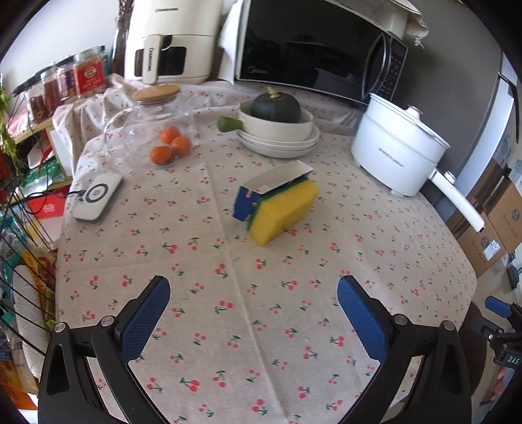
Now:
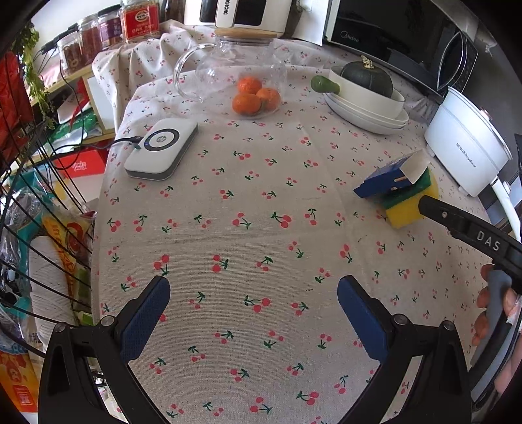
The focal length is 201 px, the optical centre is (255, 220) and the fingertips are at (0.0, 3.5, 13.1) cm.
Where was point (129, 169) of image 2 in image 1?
[76, 217]
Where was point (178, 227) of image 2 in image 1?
[104, 257]
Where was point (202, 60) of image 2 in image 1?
[126, 120]
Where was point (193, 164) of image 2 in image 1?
[117, 211]
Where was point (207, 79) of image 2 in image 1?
[129, 138]
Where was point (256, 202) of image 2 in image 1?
[154, 237]
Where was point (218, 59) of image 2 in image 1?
[135, 121]
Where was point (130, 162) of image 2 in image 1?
[76, 212]
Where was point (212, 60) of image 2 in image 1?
[131, 122]
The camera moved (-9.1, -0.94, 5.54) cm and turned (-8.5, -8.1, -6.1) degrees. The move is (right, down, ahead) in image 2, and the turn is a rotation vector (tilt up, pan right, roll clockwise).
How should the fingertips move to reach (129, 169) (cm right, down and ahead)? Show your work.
In image 1: (76, 217)
Lens distortion: too large to triangulate
Depth by eye ≈ 17.1 cm
Right of the camera ≈ -12.9 cm
Down from the camera ≈ -5.2 cm
From the fingertips = (right, down, depth) - fingertips = (-12.9, -5.2, 17.1) - (0.0, 3.5, 13.1) = (-12.9, -8.7, 4.0) cm
Would closing now pinch that exact spot? no
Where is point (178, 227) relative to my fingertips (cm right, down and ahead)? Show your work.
In image 1: (104, 257)
Lens distortion: too large to triangulate
Depth by eye ≈ 16.0 cm
Right of the camera ≈ -6.4 cm
Down from the camera ≈ 0.6 cm
From the fingertips = (right, down, depth) - fingertips = (-6.4, 0.6, 16.0) - (0.0, 3.5, 13.1) = (-6.4, -2.9, 2.9) cm
Would closing now pinch that exact spot? no
